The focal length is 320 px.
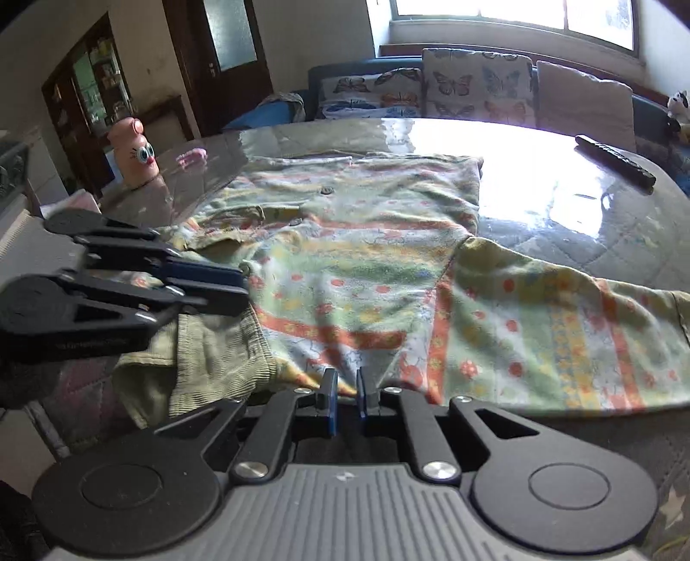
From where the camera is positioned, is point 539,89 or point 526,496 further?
point 539,89

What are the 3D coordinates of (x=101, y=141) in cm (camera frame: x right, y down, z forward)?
(-230.7, -149.6, 211.2)

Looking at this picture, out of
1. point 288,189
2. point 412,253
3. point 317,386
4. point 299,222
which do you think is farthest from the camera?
point 288,189

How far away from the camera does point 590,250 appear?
0.733 feet

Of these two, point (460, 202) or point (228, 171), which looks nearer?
point (460, 202)

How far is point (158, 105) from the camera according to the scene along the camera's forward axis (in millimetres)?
2071

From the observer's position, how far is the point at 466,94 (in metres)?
1.350

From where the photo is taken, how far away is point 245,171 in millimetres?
446

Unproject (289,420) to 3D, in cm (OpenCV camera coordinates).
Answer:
(-1.4, 3.2, 7.9)

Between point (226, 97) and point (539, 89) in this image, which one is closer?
point (539, 89)

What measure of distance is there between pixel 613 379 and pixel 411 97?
179.9 cm

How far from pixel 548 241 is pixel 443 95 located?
5.264ft

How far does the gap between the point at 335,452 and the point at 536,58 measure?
2.474m

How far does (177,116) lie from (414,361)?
312.1 cm

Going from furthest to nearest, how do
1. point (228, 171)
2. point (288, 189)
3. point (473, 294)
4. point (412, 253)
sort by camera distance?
point (228, 171) → point (288, 189) → point (412, 253) → point (473, 294)

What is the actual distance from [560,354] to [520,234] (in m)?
0.129

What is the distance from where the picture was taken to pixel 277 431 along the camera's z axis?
0.234 feet

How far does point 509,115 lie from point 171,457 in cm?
183.0

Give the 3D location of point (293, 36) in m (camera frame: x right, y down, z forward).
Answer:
(-0.340, -1.758, 1.592)

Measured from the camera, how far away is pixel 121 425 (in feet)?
0.572

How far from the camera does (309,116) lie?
1704 millimetres

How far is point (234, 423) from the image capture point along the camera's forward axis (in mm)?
78

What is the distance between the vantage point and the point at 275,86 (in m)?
1.911
